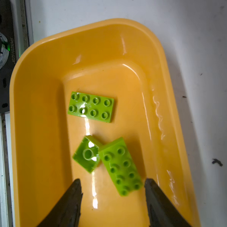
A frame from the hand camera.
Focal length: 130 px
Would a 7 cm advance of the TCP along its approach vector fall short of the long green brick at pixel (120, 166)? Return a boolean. false
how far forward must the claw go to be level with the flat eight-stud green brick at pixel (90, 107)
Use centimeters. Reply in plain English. The fingertips would draw even with the flat eight-stud green brick at pixel (90, 107) after a forward move of 9.9 cm.
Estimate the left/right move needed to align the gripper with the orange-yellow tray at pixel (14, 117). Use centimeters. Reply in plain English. The left/right displacement of the orange-yellow tray at pixel (14, 117) relative to the tool tip is 10.0 cm left.
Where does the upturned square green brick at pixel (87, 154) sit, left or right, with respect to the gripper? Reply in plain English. Relative to my fingers, the upturned square green brick at pixel (87, 154) is on my left.
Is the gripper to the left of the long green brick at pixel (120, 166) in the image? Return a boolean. true
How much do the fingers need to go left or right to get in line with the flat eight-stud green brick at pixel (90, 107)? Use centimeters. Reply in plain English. Laterally, the flat eight-stud green brick at pixel (90, 107) lies away from the gripper tips by 2.7 cm left.
